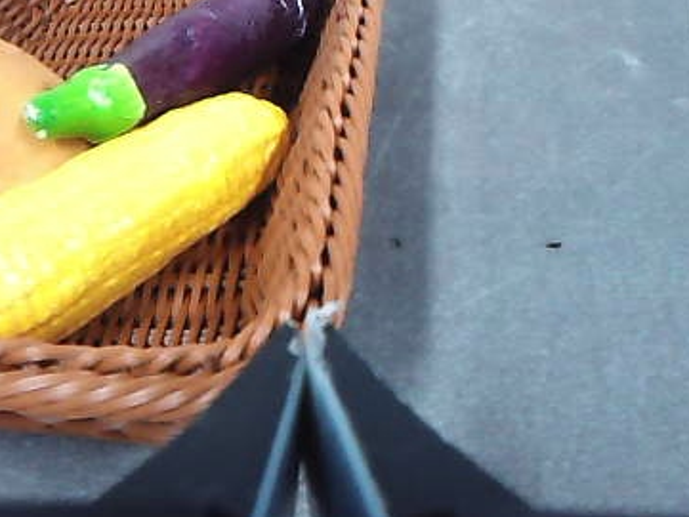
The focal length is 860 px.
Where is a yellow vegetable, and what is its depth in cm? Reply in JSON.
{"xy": [27, 264], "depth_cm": 21.9}
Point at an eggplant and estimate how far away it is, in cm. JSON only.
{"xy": [273, 0], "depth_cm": 31.4}
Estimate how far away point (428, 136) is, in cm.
33.3
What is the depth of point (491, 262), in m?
0.28
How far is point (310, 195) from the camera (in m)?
0.21
